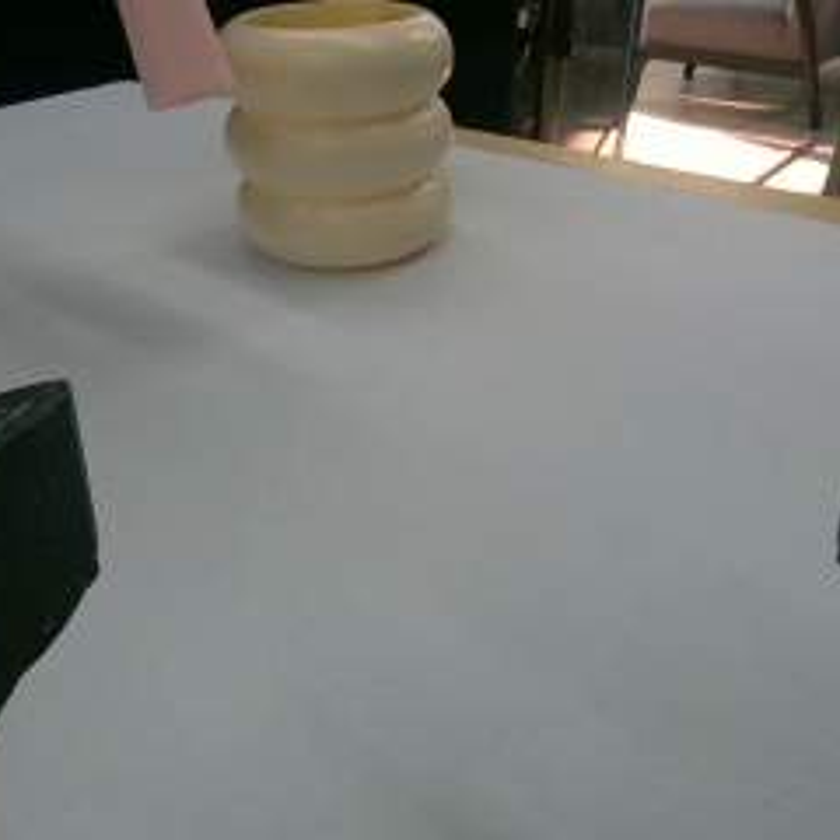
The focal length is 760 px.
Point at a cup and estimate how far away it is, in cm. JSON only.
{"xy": [344, 134], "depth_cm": 30.9}
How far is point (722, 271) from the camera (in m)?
0.335
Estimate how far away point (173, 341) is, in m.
0.297
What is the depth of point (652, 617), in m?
0.181
